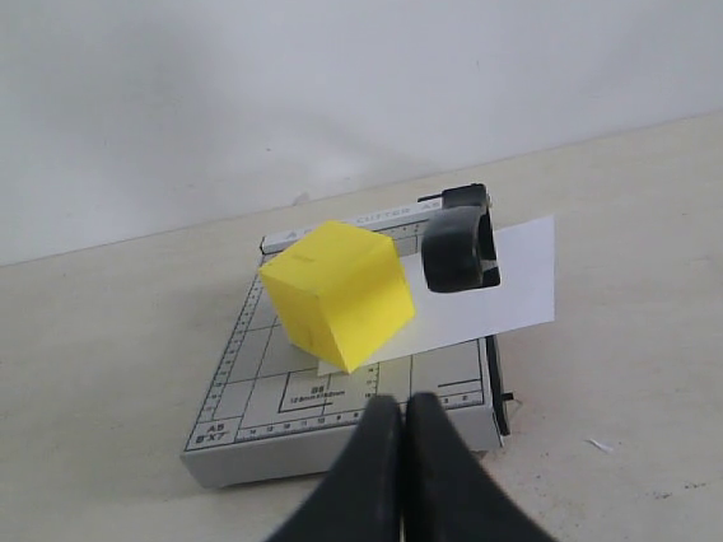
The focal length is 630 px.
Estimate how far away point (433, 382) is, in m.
0.350
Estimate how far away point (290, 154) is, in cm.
64.2
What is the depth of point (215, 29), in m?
0.569
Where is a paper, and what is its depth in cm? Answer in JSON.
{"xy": [448, 319], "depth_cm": 38.8}
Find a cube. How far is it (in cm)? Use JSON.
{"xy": [337, 288], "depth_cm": 34.9}
